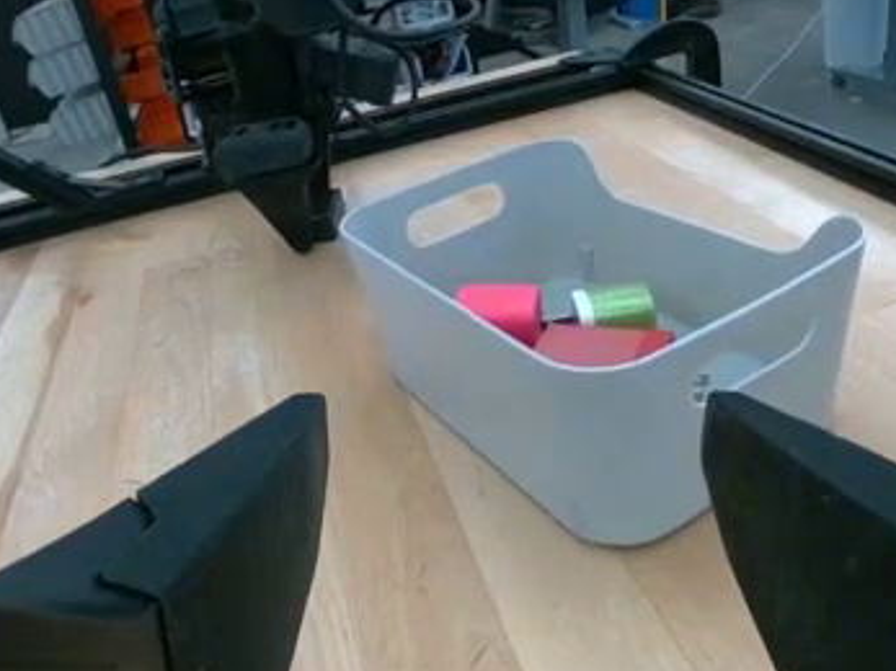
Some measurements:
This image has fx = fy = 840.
With respect to the gripper tips, the lateral displacement of the red block @ x=574, y=344 is 5.0 cm to the right.
With respect to the gripper tips, the lateral displacement of the smooth matt grey plastic bin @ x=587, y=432 is 3.7 cm to the right.
The up/down move of the end effector in its own frame that lines it up with the smooth matt grey plastic bin is 7.8 cm down.
Projected onto the approach axis, the distance from the fingertips to the smooth matt grey plastic bin comes to 13.1 cm.
